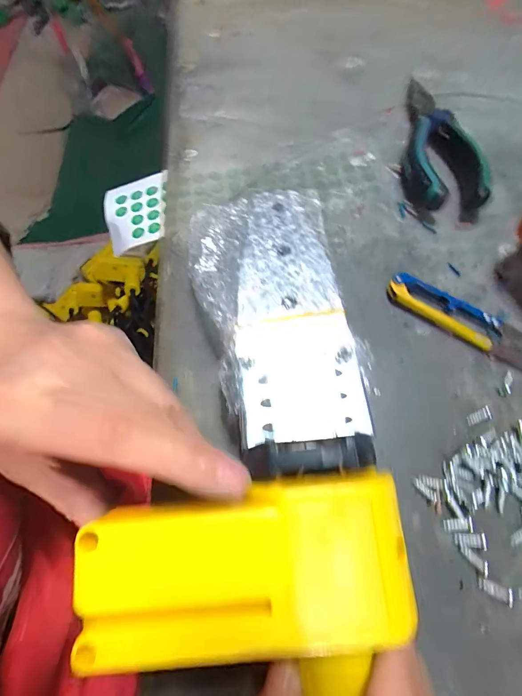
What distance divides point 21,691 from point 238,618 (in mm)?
172

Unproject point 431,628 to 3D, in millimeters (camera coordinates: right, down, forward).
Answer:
(76, 124, 152)

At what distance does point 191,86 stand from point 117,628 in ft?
1.31

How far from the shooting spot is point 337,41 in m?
0.31

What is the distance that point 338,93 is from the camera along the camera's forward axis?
32.6 cm

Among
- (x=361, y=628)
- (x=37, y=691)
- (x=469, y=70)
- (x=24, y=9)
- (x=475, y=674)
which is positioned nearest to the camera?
(x=361, y=628)

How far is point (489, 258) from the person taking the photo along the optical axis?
0.762 feet

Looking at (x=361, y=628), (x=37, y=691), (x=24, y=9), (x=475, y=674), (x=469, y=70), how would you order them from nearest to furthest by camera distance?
(x=361, y=628) < (x=475, y=674) < (x=37, y=691) < (x=469, y=70) < (x=24, y=9)

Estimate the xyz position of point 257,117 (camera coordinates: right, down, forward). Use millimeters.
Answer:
(-3, -200, 297)

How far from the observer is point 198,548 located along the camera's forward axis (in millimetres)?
114

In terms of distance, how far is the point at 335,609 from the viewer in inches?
4.23

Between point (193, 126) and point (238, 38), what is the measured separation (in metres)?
0.14

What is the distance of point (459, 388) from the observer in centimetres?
19.6

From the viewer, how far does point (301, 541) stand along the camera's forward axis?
0.368ft

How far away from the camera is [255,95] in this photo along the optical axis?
0.31 meters

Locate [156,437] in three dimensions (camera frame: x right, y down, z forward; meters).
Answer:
(-0.034, 0.029, 0.111)

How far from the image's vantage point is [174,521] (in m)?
0.12

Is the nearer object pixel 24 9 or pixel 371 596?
pixel 371 596

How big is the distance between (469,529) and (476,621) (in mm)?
37

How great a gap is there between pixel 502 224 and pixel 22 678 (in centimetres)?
40.4

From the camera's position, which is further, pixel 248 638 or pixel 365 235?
pixel 365 235

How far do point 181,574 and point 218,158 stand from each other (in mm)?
285

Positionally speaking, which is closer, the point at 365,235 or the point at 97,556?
the point at 97,556
